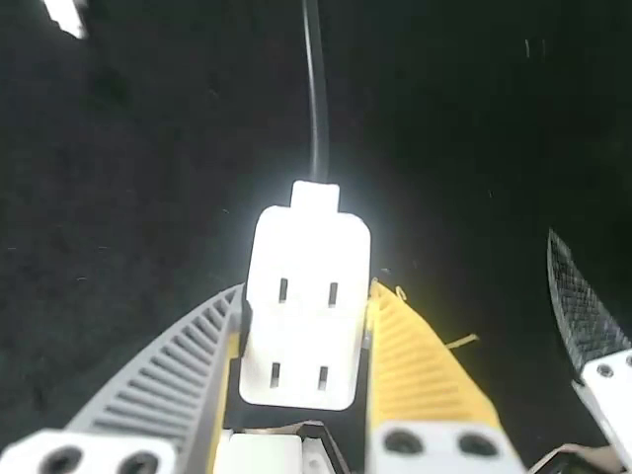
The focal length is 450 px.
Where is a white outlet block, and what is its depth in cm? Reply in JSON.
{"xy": [308, 276], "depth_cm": 12.1}
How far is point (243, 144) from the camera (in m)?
0.23
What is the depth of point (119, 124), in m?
0.23
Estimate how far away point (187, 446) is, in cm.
7.4
